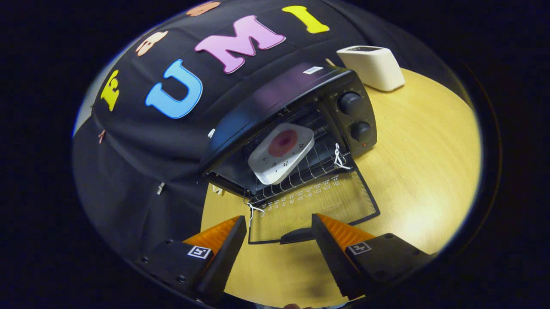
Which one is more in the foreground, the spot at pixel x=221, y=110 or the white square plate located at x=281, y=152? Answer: white square plate located at x=281, y=152
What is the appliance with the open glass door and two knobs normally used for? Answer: It is normally used for toasting, baking or heating food.
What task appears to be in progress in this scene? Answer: Placing a dish into or removing it from a toaster oven.
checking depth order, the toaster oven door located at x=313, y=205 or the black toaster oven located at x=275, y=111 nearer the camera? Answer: black toaster oven
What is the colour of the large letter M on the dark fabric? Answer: The letter M is pink.
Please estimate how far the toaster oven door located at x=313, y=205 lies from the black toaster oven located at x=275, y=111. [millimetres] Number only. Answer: 214
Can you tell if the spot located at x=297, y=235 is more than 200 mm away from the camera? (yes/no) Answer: yes
